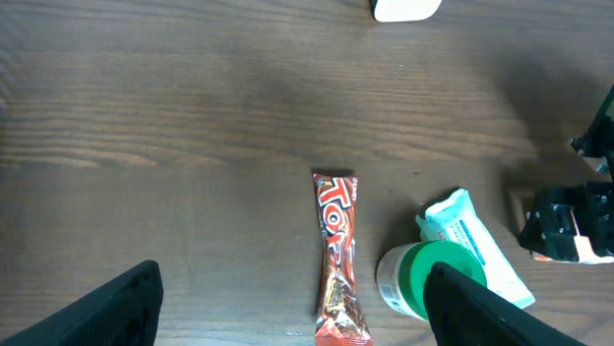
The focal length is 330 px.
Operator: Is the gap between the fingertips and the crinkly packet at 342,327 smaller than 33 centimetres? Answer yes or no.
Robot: Yes
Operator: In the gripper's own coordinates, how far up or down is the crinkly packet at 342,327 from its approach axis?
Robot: 18.6 centimetres down
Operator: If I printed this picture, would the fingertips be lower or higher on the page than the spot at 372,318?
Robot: Higher
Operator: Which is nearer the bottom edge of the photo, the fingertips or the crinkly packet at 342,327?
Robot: The crinkly packet at 342,327
